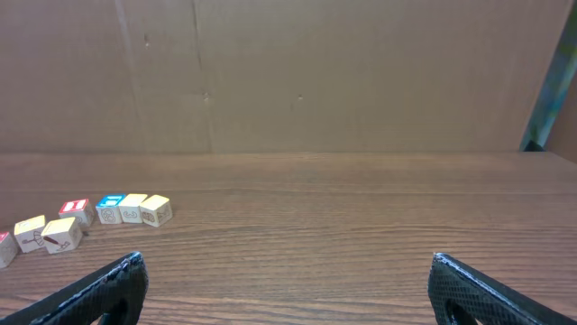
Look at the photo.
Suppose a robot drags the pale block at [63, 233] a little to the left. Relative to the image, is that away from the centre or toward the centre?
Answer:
away from the centre
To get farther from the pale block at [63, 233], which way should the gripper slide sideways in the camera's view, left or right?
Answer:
right
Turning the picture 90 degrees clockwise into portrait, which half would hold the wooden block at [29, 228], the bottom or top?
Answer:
top
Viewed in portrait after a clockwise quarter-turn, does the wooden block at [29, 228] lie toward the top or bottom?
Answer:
top
